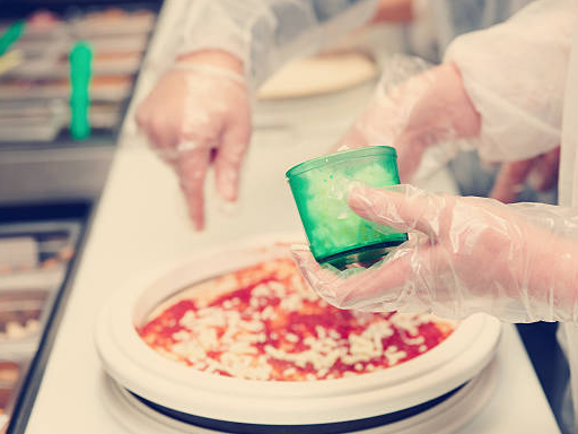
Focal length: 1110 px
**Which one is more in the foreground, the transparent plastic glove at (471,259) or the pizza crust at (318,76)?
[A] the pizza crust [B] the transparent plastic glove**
[B] the transparent plastic glove

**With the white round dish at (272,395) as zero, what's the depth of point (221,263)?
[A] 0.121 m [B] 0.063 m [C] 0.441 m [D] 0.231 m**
[D] 0.231 m

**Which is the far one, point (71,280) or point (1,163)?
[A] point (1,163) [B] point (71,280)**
[A] point (1,163)

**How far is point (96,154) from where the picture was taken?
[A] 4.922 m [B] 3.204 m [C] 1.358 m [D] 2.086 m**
[C] 1.358 m

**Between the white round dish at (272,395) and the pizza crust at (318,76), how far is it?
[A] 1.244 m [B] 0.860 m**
[B] 0.860 m

